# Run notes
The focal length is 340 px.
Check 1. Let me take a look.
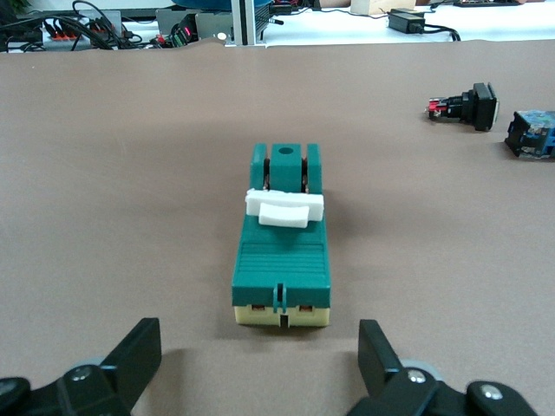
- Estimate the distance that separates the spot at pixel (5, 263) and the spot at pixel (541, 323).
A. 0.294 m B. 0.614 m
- A.
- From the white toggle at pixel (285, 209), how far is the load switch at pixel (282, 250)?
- 0.020 m
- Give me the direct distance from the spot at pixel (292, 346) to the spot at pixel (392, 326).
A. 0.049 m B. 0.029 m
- A.
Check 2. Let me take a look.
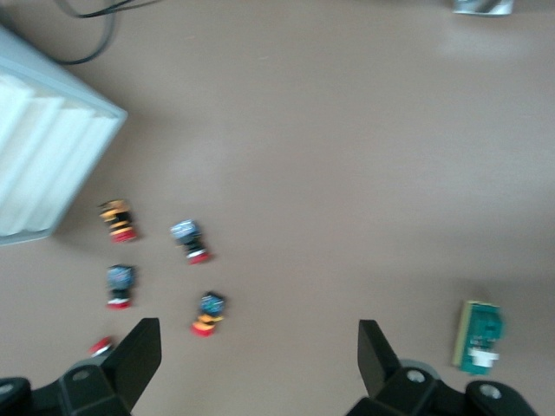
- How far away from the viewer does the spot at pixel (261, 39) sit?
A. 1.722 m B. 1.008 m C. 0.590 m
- C.
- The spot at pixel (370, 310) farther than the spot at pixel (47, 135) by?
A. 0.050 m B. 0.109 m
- B.
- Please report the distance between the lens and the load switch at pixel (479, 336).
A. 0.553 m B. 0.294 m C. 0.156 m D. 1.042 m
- A.
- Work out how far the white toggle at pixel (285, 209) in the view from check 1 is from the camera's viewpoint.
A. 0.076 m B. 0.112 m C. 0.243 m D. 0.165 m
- D.
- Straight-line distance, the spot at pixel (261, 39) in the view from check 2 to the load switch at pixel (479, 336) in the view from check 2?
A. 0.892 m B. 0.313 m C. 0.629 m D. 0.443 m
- C.
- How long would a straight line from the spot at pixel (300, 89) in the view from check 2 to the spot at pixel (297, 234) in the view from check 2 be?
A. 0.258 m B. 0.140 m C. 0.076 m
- A.
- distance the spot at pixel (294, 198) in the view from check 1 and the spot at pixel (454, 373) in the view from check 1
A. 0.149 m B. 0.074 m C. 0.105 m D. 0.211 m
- C.
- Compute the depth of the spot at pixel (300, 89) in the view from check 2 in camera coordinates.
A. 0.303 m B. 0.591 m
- B.
